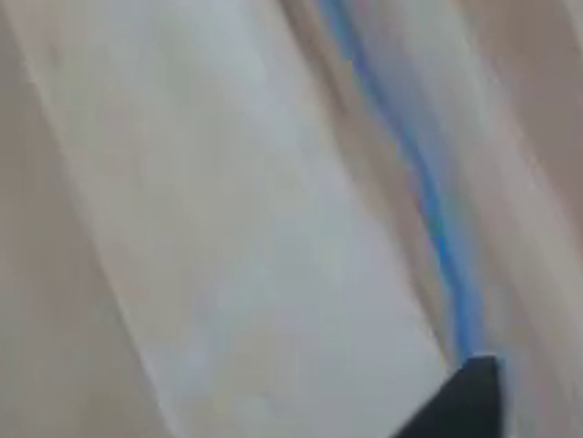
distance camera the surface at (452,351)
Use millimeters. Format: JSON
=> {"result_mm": 173}
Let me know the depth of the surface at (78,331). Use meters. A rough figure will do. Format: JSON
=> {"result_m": 0.19}
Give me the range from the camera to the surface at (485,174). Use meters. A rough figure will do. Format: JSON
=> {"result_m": 0.18}
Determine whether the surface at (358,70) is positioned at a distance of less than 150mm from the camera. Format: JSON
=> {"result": false}
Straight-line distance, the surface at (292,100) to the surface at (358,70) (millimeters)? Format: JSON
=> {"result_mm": 16}
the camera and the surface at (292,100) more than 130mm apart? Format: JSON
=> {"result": true}
